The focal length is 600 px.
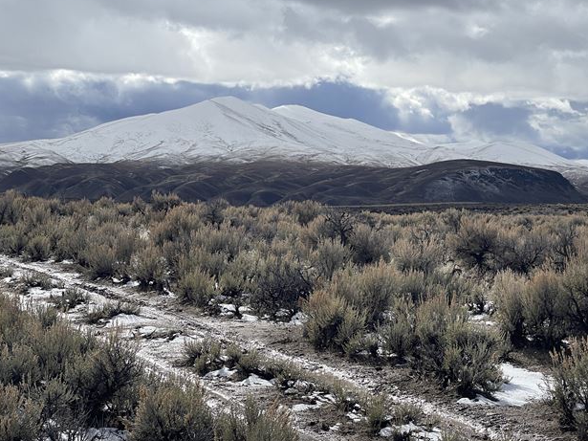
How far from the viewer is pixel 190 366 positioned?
805 centimetres

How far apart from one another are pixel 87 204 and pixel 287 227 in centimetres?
1335

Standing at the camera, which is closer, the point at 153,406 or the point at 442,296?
the point at 153,406

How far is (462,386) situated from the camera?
7319mm

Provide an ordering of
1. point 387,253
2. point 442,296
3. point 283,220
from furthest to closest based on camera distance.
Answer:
point 283,220 > point 387,253 > point 442,296

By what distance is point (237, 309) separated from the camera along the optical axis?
1146 cm

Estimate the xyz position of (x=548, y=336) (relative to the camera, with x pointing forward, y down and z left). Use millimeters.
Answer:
(8950, 1707, -3755)

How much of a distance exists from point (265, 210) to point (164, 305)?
55.5ft

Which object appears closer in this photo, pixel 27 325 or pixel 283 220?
pixel 27 325

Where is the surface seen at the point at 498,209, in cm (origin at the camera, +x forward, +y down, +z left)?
(4590, -80, -1560)

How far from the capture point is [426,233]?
19.7m

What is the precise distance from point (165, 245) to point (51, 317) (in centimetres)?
714

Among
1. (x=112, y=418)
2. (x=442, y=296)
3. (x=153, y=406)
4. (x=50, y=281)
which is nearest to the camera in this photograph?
(x=153, y=406)

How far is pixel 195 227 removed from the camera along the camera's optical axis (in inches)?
742

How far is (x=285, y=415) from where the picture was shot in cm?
543

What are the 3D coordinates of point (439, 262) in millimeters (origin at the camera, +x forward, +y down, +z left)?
(14291, 992, -3433)

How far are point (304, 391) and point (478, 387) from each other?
2.13 meters

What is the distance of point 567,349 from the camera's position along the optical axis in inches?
344

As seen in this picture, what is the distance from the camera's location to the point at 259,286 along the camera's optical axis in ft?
39.6

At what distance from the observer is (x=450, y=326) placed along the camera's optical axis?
8017 millimetres

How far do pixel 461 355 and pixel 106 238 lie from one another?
11936mm

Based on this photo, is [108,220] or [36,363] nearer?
[36,363]

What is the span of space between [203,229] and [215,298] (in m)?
5.77
